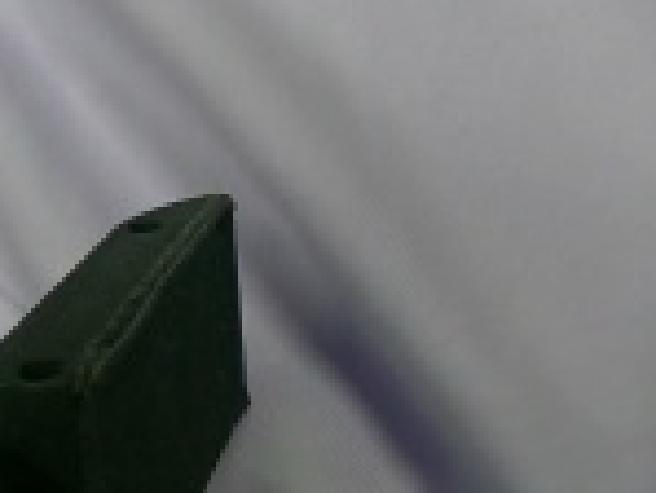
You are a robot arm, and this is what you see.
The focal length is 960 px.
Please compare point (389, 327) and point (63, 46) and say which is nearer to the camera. Point (389, 327)
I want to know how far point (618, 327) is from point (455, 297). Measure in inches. 0.9 in
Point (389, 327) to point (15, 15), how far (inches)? 3.4 in
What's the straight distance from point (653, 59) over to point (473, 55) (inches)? 1.1 in
